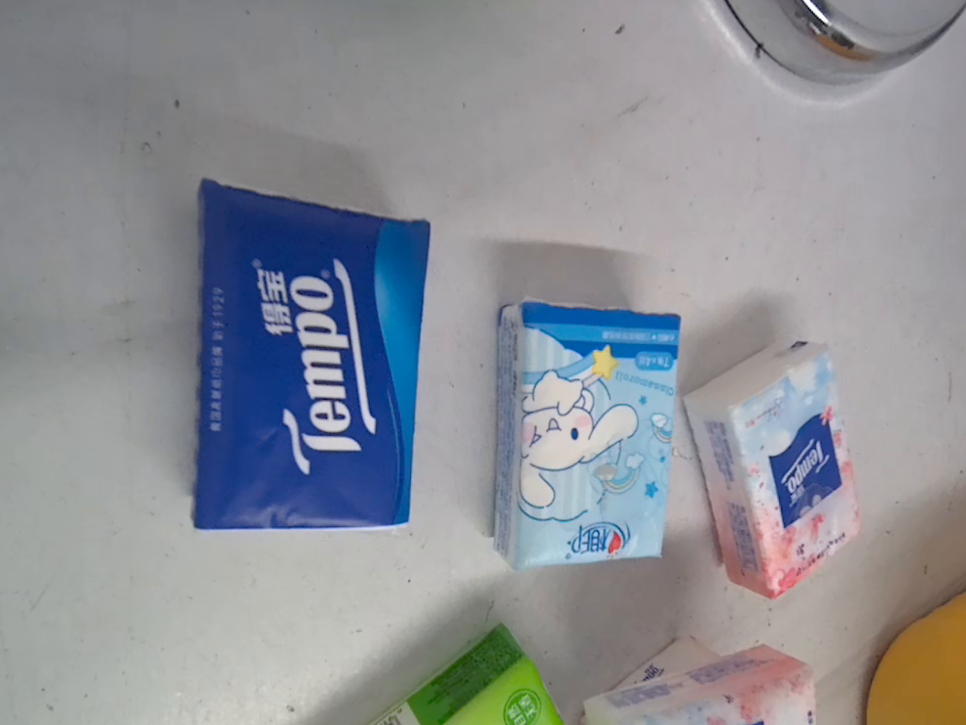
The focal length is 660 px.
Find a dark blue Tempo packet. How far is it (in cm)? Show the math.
Pixel: (314, 275)
Edge pixels: (201, 354), (418, 358)
Span in pixels = sqrt((418 - 201)^2 + (358 - 354)^2) = 217 px
Physical span ≈ 5.0 cm
Depth = focal length * physical span / span in pixels = 660 * 5.0 / 217 = 15.2 cm
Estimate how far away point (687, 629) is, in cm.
26.0
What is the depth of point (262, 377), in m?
0.15
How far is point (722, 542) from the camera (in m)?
0.25
